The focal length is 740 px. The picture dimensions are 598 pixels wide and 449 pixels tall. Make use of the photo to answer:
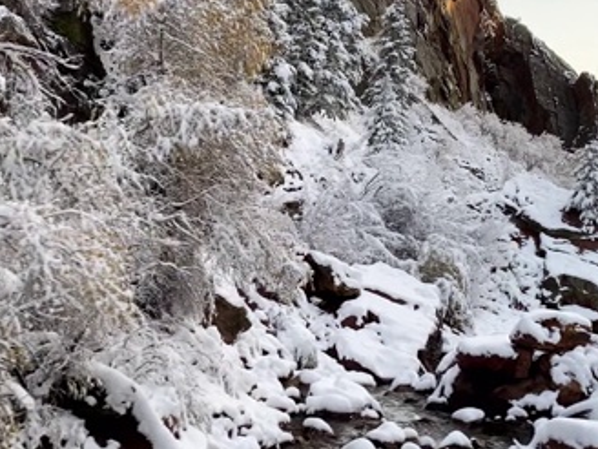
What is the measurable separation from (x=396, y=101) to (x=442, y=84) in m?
24.5

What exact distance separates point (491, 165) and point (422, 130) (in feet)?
23.4

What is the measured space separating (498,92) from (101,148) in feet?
214

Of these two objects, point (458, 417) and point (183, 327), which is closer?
point (183, 327)

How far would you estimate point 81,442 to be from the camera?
9.28 m

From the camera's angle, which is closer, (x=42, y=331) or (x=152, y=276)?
(x=42, y=331)

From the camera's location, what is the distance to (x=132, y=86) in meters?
13.5

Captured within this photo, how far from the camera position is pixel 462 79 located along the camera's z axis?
61.7 meters

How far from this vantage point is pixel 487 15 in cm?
7282

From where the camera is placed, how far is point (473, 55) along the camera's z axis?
221 feet

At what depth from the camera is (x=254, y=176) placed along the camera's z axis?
42.3ft

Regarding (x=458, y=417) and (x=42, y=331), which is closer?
(x=42, y=331)

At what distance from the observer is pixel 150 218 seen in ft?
35.8

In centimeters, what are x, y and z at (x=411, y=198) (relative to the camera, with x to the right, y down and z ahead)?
(414, -97, 2845)

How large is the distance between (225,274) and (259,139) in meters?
2.72

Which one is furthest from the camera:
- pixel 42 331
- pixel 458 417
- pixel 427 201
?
pixel 427 201

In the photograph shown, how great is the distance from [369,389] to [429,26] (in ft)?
150

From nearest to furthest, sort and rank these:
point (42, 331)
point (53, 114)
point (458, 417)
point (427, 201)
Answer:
point (42, 331)
point (53, 114)
point (458, 417)
point (427, 201)

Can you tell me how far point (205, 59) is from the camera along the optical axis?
520 inches

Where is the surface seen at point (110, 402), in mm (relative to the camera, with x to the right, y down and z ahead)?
(-2553, 2409, 9700)

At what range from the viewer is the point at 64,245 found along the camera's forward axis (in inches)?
251

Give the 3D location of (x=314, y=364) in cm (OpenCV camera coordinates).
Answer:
(35, 331, 1754)

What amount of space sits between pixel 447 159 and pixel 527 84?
127ft
